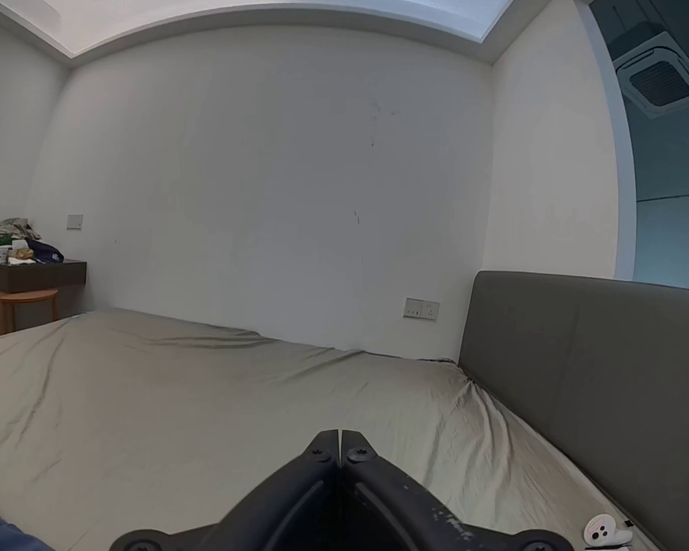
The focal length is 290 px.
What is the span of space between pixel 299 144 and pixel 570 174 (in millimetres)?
1209

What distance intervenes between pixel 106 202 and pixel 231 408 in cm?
157.1

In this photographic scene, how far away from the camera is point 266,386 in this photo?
823mm

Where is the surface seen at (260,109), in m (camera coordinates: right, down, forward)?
(-0.447, -0.902, 1.349)

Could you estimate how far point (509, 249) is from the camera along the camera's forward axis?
1168mm

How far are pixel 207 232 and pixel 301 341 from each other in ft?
2.426

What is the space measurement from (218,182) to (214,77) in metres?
0.707

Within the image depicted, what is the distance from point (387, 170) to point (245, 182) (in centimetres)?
70.9

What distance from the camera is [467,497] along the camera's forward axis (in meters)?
0.413

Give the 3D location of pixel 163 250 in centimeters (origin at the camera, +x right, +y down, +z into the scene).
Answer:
(-97.3, -15.9, 134.9)

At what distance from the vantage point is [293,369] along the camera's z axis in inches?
39.23

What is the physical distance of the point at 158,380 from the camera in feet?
2.275

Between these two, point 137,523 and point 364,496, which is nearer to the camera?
point 364,496

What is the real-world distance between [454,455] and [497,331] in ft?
2.104

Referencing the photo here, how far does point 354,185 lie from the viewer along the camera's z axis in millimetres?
1374

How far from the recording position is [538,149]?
0.978 metres

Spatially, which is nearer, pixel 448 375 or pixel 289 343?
pixel 448 375

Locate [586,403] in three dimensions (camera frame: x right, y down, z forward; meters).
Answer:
(0.626, 0.307, 0.509)

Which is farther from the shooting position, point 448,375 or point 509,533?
point 448,375

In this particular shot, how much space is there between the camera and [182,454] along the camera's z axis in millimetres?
427

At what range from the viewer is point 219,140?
1345mm

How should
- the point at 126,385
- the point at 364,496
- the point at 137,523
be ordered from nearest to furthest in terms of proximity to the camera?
the point at 364,496
the point at 137,523
the point at 126,385

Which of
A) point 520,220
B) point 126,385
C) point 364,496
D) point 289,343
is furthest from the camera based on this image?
point 289,343
